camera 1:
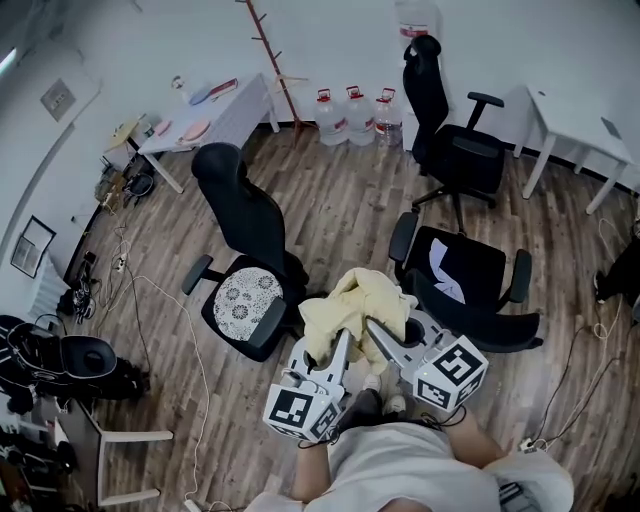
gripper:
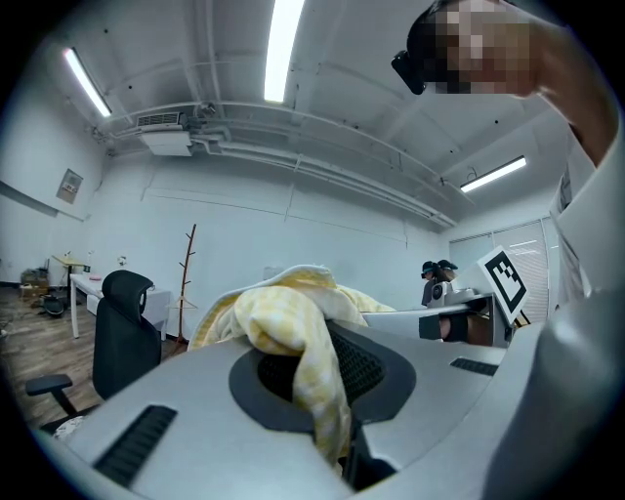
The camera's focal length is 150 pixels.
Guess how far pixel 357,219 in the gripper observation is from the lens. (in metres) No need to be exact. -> 2.5
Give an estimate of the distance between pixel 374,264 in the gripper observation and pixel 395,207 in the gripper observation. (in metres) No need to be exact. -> 1.4
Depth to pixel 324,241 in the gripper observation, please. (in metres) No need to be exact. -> 2.2
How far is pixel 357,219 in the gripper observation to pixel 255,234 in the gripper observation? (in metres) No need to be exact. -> 1.7
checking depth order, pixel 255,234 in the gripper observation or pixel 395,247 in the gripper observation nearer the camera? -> pixel 255,234 in the gripper observation
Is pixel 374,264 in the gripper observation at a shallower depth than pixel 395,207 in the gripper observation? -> yes
